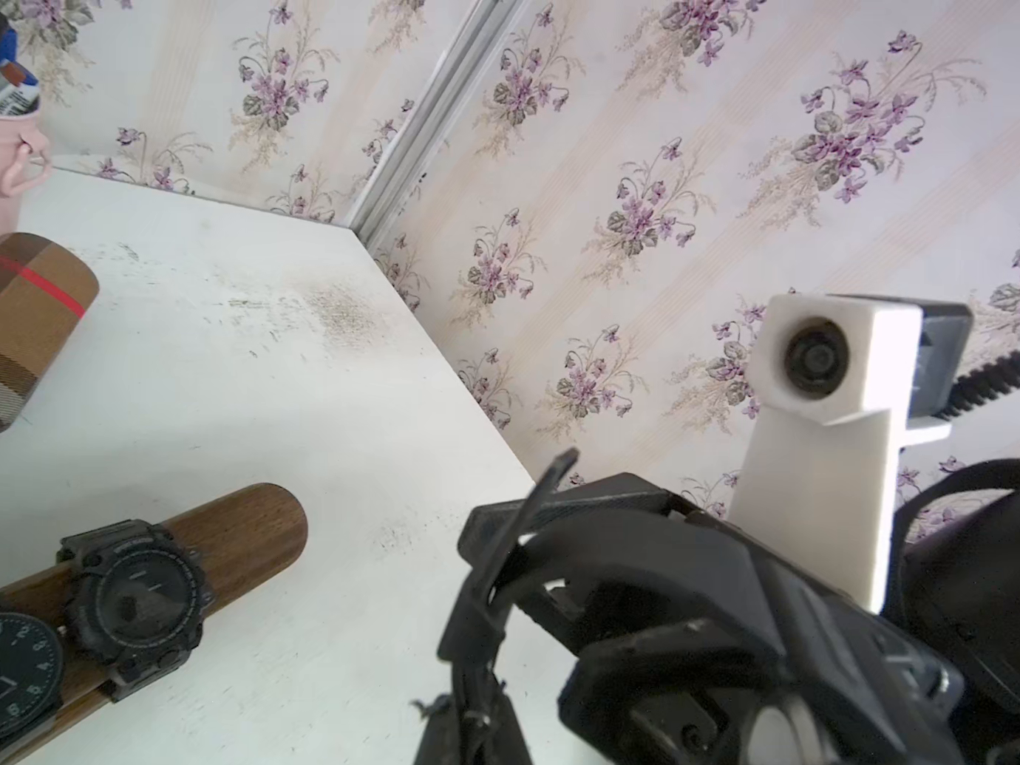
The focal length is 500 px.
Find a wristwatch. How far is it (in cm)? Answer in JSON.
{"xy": [140, 602], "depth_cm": 21.0}
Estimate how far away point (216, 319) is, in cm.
46.6
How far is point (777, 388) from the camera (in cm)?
13.8
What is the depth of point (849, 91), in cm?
51.3
